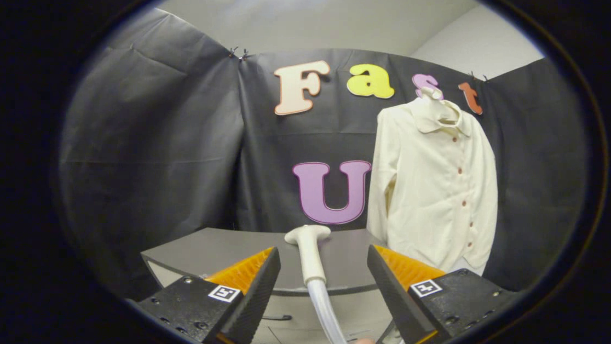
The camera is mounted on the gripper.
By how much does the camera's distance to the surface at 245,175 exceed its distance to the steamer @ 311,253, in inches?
16.1

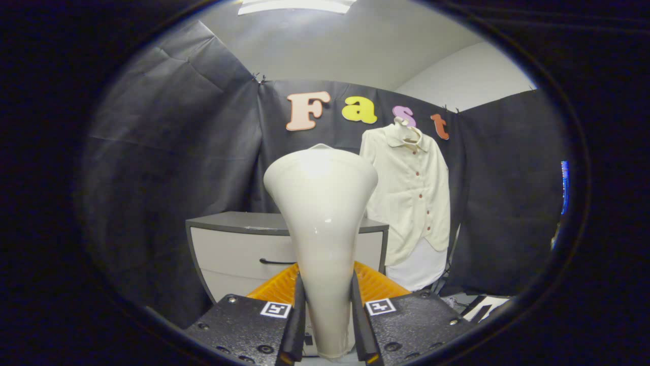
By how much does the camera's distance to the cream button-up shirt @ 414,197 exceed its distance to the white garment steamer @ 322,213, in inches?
17.9

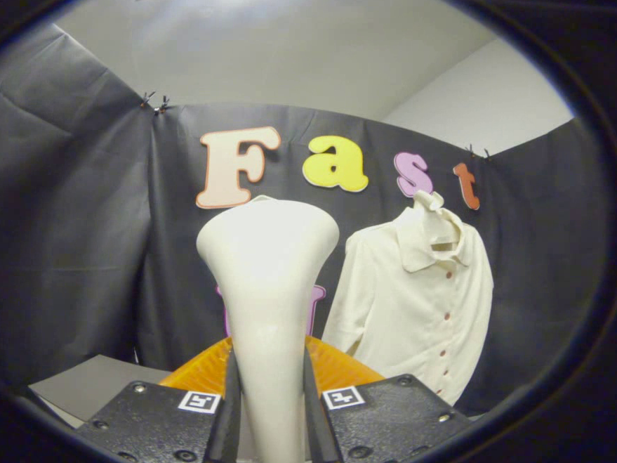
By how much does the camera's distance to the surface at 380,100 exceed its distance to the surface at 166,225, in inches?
52.7

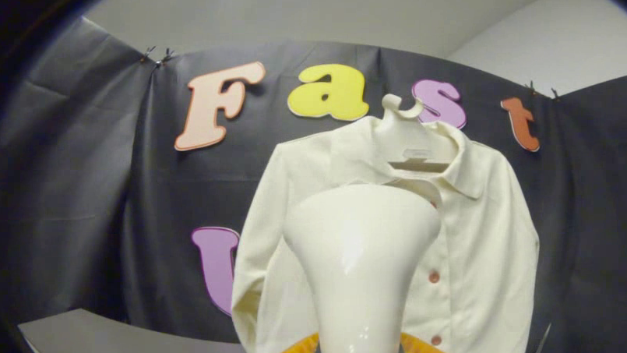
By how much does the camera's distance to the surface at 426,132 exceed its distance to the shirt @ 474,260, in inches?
3.7

